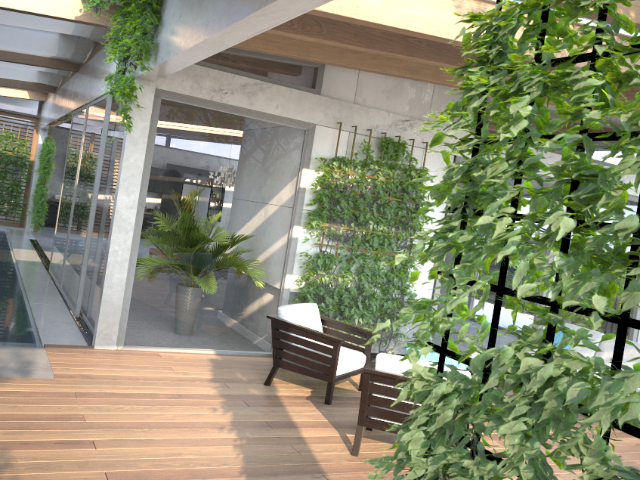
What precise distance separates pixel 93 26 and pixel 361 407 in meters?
6.04

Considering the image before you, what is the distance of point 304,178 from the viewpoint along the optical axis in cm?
749

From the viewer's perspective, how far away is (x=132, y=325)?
270 inches

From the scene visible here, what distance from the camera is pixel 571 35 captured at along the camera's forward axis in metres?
1.69

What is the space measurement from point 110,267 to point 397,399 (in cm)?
516

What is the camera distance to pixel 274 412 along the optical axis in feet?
18.2

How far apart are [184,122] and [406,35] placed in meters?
2.39

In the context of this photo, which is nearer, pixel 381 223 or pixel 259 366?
pixel 259 366

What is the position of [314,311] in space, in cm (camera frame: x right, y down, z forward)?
(-5, 72, 676)

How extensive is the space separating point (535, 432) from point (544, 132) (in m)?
0.79

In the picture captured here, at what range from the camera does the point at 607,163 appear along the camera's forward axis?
9610 mm

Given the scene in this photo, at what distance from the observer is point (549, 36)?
74.8 inches

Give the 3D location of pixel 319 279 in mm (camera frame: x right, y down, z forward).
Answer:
(-9, 443, 7581)

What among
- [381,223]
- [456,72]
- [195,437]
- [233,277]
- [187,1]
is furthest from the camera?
[381,223]

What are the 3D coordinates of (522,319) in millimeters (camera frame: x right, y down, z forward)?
(2783, 1089, 9248)

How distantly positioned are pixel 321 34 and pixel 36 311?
4894 millimetres

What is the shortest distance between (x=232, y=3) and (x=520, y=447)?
3.23 meters

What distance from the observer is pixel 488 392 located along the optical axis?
1838mm

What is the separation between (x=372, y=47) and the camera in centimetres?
613

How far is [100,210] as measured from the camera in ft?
26.1

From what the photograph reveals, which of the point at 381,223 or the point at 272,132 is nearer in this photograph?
the point at 272,132

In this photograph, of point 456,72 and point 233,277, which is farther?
point 233,277

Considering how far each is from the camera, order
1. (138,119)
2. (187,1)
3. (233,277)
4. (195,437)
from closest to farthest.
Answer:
1. (195,437)
2. (187,1)
3. (138,119)
4. (233,277)
